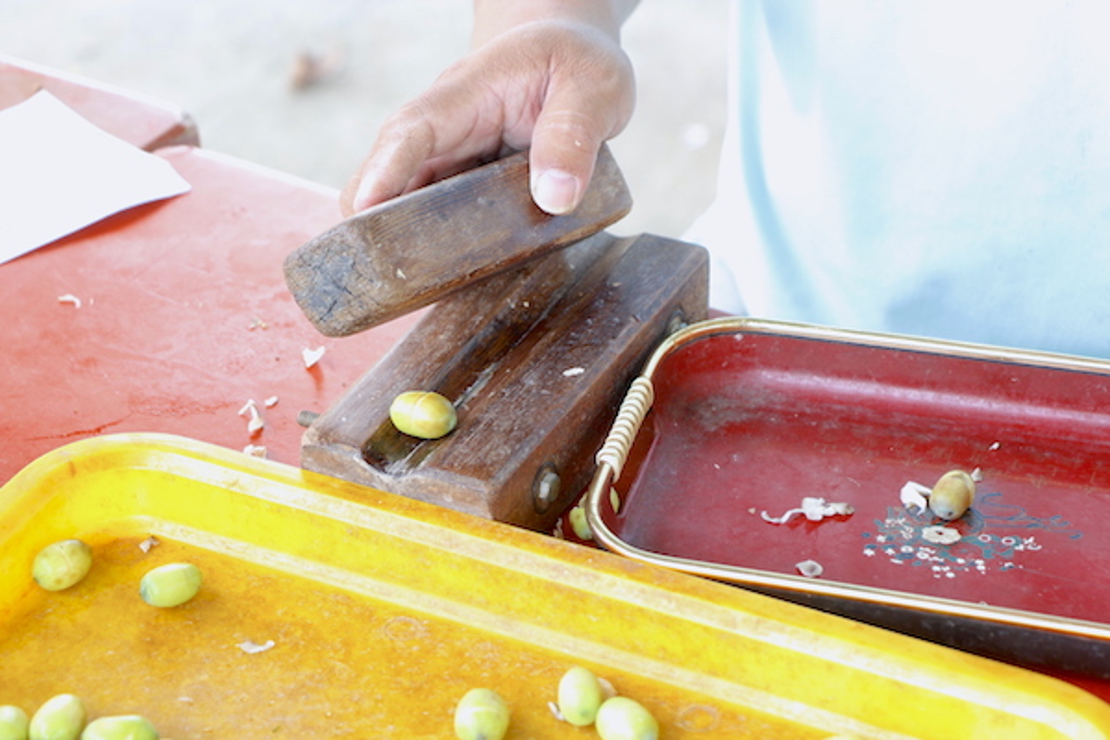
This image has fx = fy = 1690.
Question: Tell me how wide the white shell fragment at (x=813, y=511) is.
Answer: about 0.3 in

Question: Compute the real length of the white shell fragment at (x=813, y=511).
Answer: about 1.2 in

